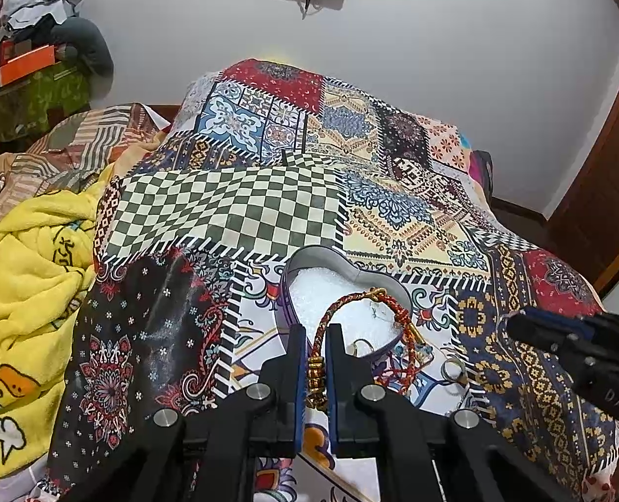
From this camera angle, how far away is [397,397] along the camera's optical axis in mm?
74

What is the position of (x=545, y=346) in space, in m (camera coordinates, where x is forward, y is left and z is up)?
(0.117, -0.124, -0.050)

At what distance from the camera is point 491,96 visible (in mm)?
1260

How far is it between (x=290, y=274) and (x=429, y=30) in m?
1.470

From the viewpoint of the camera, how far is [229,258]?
0.245m

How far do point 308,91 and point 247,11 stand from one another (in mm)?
825

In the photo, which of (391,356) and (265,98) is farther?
(265,98)

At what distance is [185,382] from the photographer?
0.582 feet

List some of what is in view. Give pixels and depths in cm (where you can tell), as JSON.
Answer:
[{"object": "yellow blanket", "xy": [23, 295]}, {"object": "small silver ring", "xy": [454, 371]}, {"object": "red-and-gold braided bracelet", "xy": [356, 302]}, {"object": "heart-shaped tin box", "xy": [297, 275], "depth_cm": 22.5}]

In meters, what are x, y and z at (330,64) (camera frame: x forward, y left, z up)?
(1.217, -0.094, 0.873)

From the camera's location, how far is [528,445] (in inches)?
5.84

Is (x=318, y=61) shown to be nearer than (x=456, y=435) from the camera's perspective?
No

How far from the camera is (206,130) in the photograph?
462 mm

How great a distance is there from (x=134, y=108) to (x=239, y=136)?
55.3 centimetres

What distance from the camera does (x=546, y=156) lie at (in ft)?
4.849

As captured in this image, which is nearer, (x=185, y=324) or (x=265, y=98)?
(x=185, y=324)

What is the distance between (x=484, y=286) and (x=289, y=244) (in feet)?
0.679

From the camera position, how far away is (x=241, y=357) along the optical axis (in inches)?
7.24
